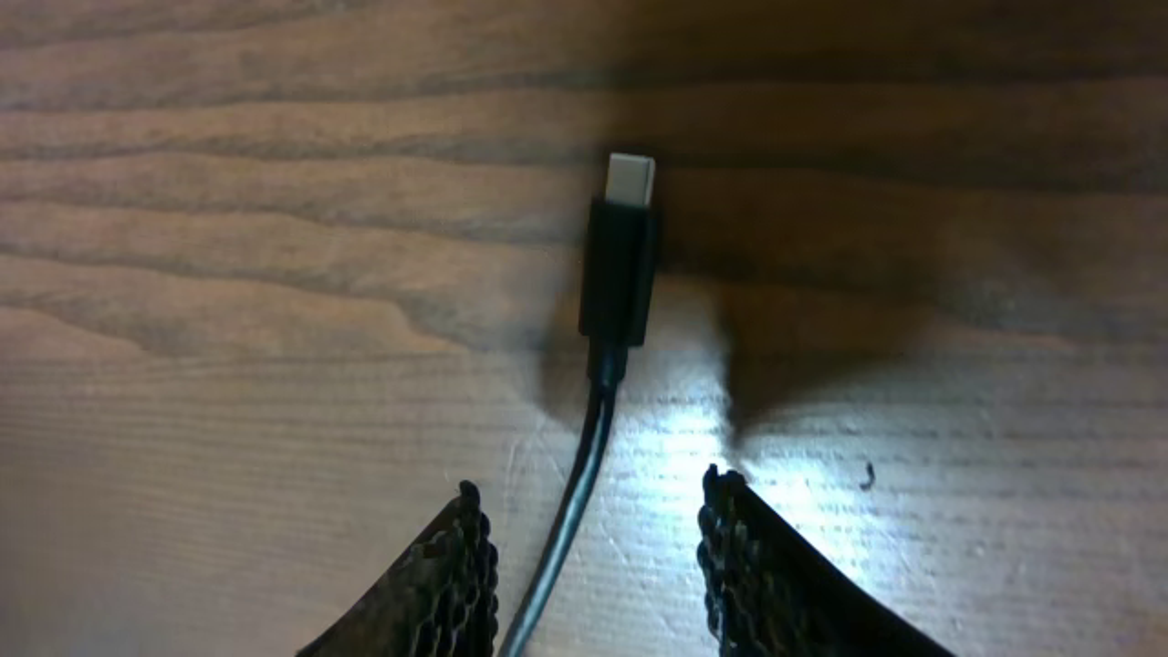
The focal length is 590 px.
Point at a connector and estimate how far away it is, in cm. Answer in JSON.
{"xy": [623, 245], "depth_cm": 9.1}
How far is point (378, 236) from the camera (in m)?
0.11
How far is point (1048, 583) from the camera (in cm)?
9.7
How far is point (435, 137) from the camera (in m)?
0.10
